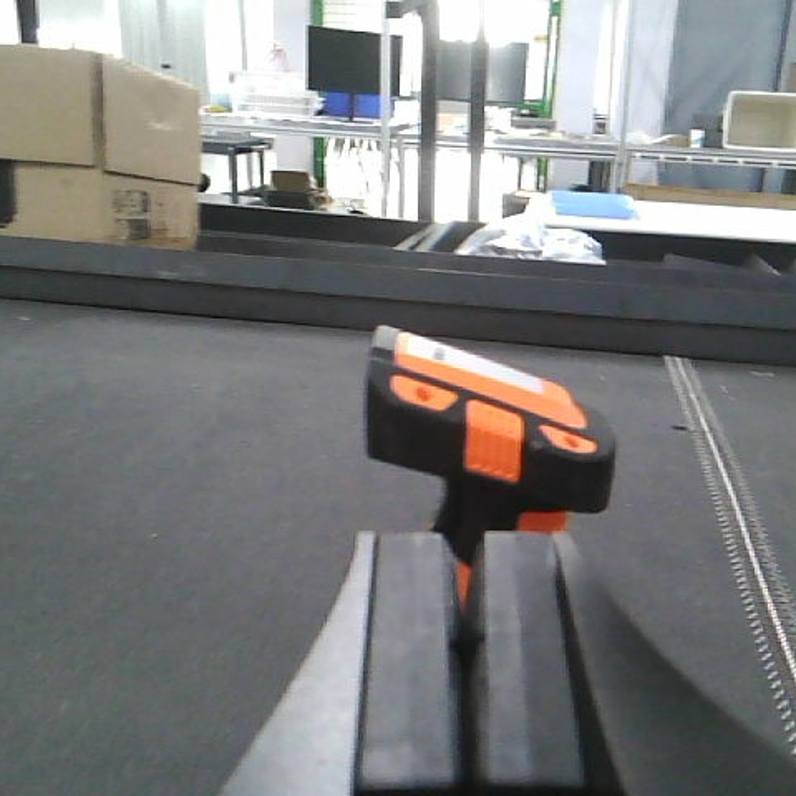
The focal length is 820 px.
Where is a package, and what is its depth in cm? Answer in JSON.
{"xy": [85, 136], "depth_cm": 94.6}
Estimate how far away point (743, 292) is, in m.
0.868
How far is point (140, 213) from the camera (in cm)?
106.0
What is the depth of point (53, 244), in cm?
95.1
